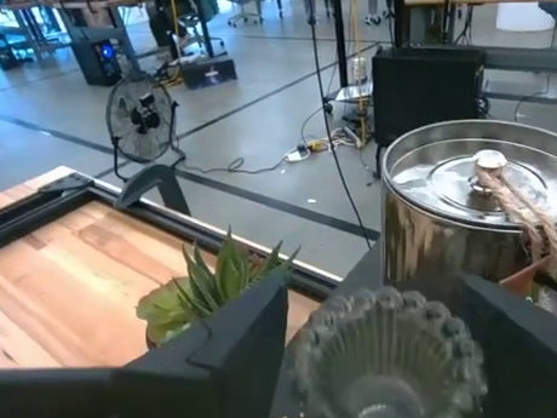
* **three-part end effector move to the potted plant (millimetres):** left by 125, down by 105, forward by 159
